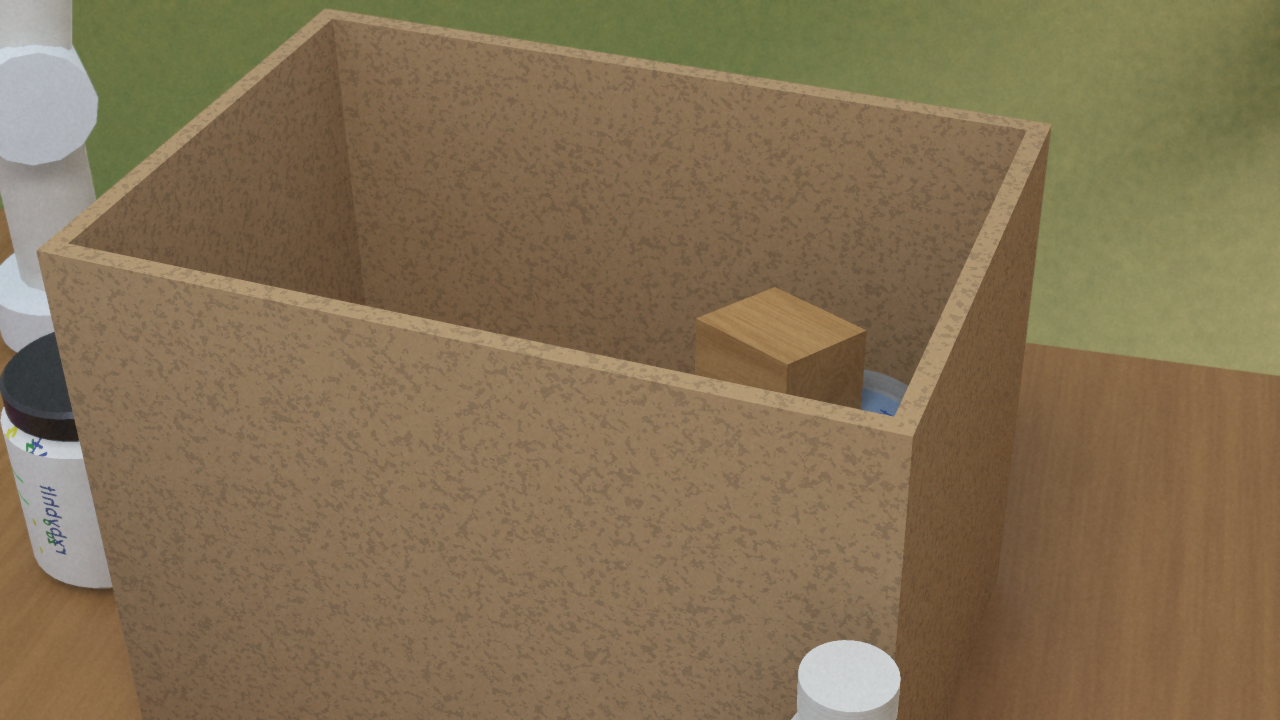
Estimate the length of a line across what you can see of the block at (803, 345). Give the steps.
Real size ≈ 6.3 cm
Edge pixels: (696, 323), (864, 358)
Apparent size = √((864 − 696)² + (358 − 323)²) = 172 px
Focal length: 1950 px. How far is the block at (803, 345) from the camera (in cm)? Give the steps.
Depth = focal length × real size ÷ apparent size = 1950 × 6.3 ÷ 172 = 71.4 cm
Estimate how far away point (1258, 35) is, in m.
2.792
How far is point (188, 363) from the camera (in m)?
0.655
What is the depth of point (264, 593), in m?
0.707
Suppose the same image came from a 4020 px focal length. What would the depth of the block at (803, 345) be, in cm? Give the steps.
Depth = focal length × real size ÷ apparent size = 4020 × 6.3 ÷ 172 = 147.2 cm
